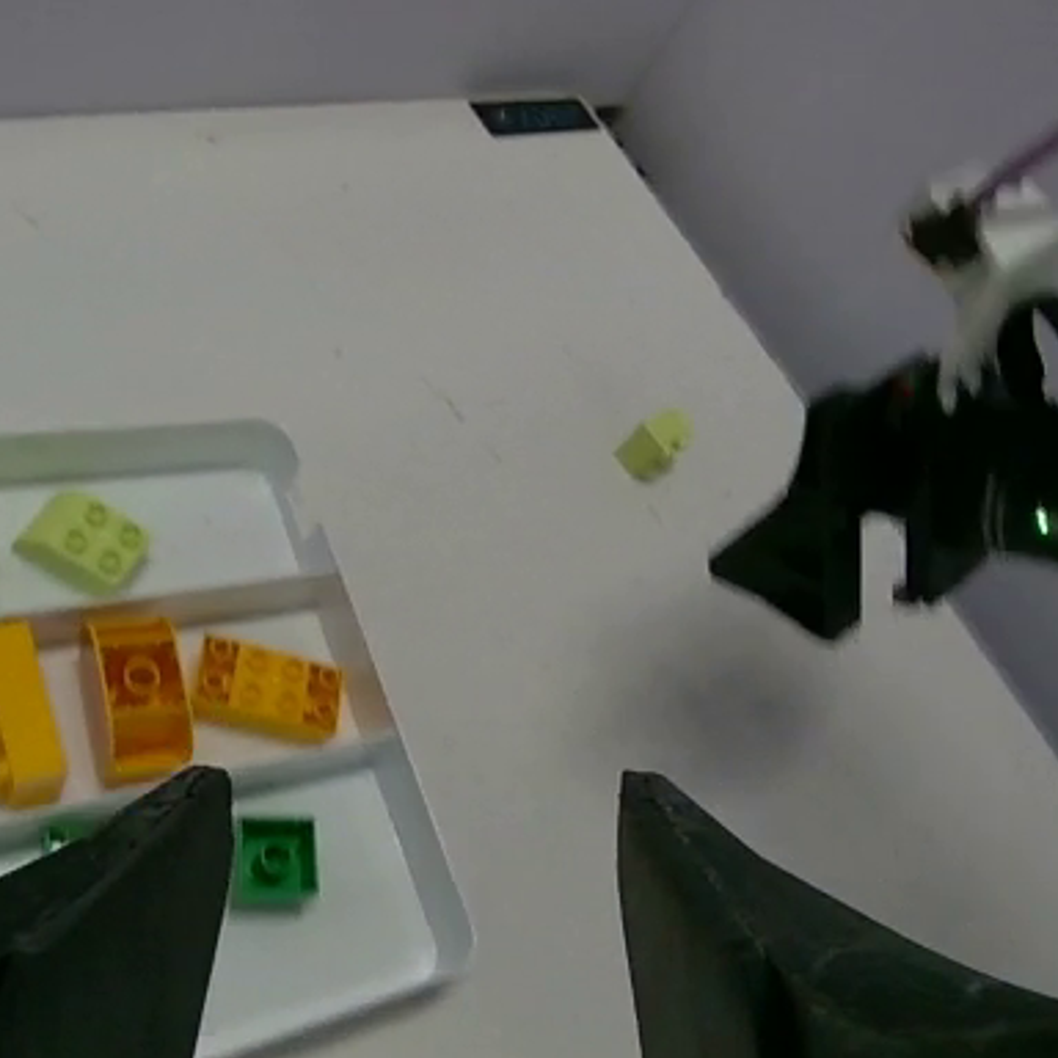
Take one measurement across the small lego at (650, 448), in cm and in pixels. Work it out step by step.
Physical span ≈ 4.6 cm
Endpoints: (629, 471), (685, 414)
Span in the image = sqrt((685 - 629)^2 + (471 - 414)^2) = 80 px
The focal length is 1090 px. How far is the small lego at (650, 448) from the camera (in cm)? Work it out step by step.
Distance = focal length * physical span / span in the image = 1090 * 4.6 / 80 = 62.7 cm
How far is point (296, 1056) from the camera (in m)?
0.418
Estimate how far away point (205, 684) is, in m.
0.444
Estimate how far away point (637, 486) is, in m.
0.637
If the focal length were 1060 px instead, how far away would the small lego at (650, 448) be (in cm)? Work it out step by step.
Distance = focal length * physical span / span in the image = 1060 * 4.6 / 80 = 61.0 cm
